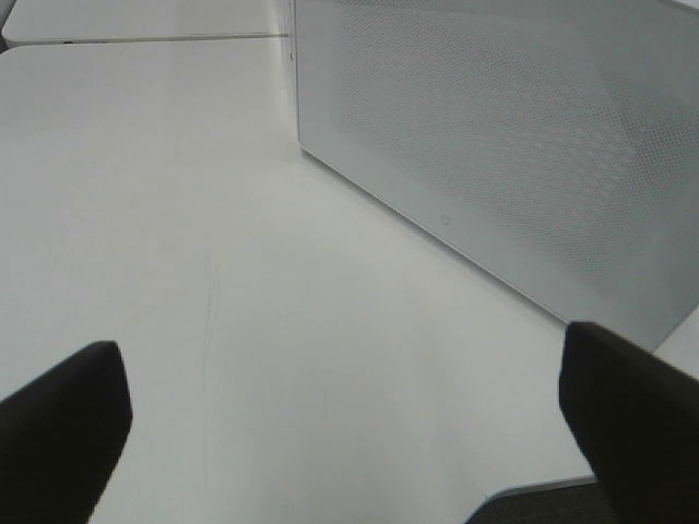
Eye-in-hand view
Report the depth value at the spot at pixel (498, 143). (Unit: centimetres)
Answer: about 34.7 centimetres
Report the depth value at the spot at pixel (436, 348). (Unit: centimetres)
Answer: about 40.3 centimetres
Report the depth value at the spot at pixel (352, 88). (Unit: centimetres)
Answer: about 42.1 centimetres
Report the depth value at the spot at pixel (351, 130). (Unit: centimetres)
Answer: about 45.4 centimetres
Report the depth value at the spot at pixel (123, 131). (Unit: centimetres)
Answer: about 55.1 centimetres
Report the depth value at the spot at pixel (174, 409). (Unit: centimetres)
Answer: about 36.7 centimetres
